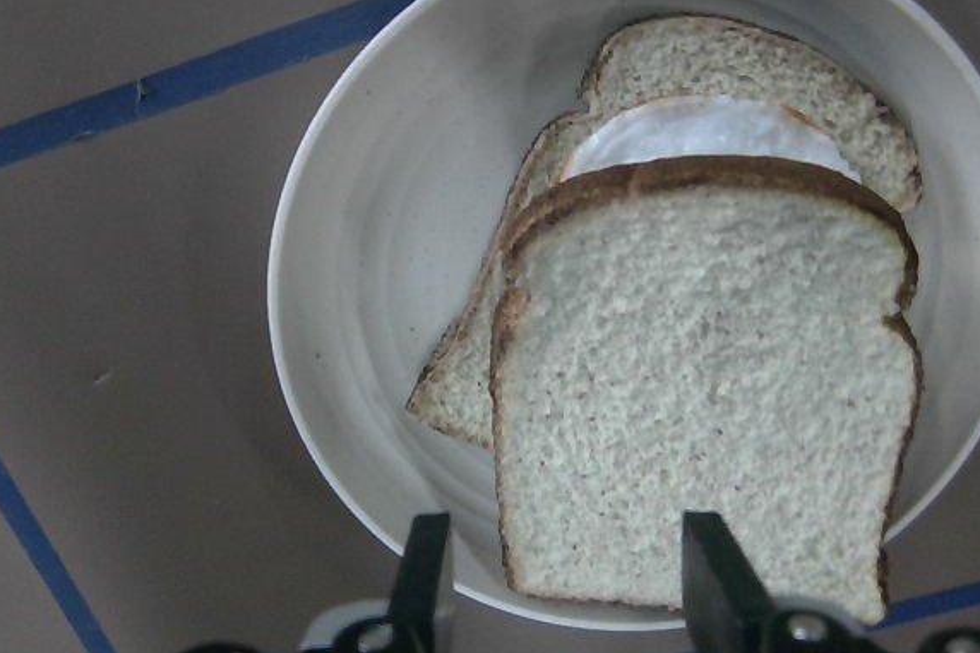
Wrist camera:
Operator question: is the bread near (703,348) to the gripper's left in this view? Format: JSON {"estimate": false}
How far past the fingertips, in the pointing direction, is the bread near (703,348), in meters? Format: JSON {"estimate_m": 0.035}
